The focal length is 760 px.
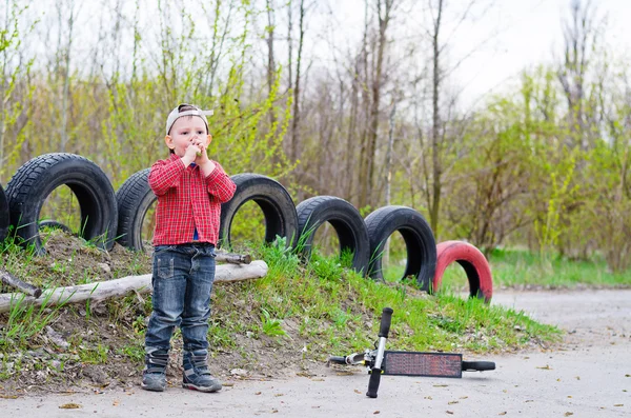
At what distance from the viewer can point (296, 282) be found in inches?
277

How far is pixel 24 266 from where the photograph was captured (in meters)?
5.55

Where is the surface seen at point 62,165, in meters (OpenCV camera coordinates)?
(-2.10, -0.36, 6.30)

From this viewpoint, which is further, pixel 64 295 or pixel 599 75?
pixel 599 75

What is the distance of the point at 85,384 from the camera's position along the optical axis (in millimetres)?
4711

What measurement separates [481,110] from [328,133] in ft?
20.0

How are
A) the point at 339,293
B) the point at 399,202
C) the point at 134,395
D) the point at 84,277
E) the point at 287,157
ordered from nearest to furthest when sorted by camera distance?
the point at 134,395
the point at 84,277
the point at 339,293
the point at 287,157
the point at 399,202

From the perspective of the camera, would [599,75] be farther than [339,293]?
Yes

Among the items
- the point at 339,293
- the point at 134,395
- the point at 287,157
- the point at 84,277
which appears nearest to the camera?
the point at 134,395

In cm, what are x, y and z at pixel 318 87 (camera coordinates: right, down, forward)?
(6, -283, 1775)

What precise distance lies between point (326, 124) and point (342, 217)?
376 inches

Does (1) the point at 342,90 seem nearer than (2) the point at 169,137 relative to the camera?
No

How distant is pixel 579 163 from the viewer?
808 inches

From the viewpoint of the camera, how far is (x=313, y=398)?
4.73m

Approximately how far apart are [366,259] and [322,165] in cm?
883

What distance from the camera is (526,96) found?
23.7 meters

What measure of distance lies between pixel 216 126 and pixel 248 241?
371 cm

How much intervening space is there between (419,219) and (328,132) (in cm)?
882

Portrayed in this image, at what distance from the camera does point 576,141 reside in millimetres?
21828

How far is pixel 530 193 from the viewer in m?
20.8

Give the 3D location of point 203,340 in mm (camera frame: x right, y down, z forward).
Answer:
(-720, 845, 4883)

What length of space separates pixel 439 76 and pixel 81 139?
7.97 meters

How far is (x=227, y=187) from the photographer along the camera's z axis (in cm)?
493
